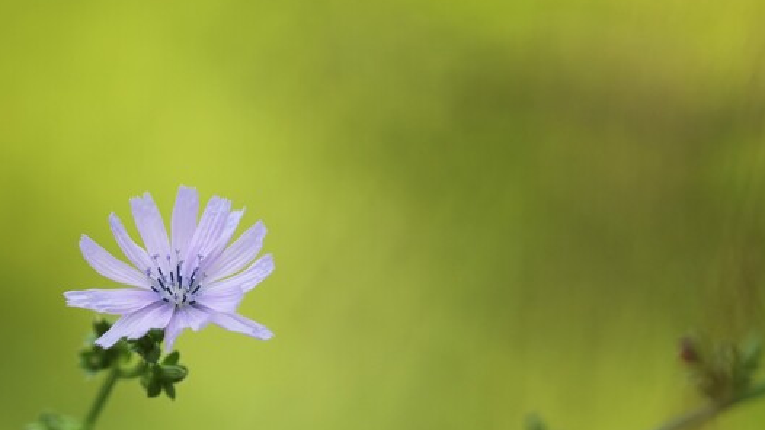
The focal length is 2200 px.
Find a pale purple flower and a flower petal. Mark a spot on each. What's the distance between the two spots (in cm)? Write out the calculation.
Pale purple flower: at (176, 272), depth ≈ 35.0 cm
Flower petal: at (112, 299), depth ≈ 34.9 cm
Difference across the image ≈ 1.1 cm
Depth difference = 35.0 - 34.9 = 0.1 cm
Straight-line distance = √(difference across the image² + depth difference²) = √(1.1² + 0.1²) = 1.1 cm
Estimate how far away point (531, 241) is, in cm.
55.5
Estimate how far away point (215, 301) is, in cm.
34.6
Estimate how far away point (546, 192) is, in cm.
54.9
